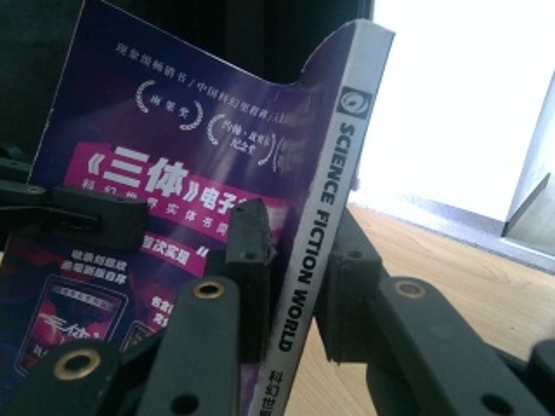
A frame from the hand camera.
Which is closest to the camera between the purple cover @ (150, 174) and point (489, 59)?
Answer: purple cover @ (150, 174)
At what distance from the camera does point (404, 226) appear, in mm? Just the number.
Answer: 517
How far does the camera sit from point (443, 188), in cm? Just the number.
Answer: 179.5
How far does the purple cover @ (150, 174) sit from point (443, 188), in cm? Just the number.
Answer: 182.8
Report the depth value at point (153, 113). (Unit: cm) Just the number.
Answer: 15.9
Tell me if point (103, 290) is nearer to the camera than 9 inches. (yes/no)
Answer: yes
